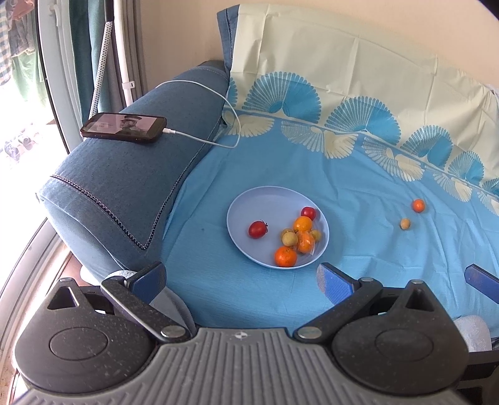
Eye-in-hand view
Q: Now find how far the dimpled mandarin @ (285, 256) is from the smooth orange @ (302, 223).
A: They're about 8.2 cm apart.
Q: Seen from the camera, which is farther off, the light blue cloth or the smooth orange?
A: That's the smooth orange.
Q: I'm about to grab the dimpled mandarin. How wide is it?
A: Looks like 3.8 cm.
Q: Not the pixel distance, the real one: how far is the light blue cloth @ (249, 296) from the dark phone @ (123, 127)?
A: 35.7 cm or so.
Q: Is the small tan fruit or the dimpled mandarin the nearer one?
A: It looks like the dimpled mandarin is nearer.
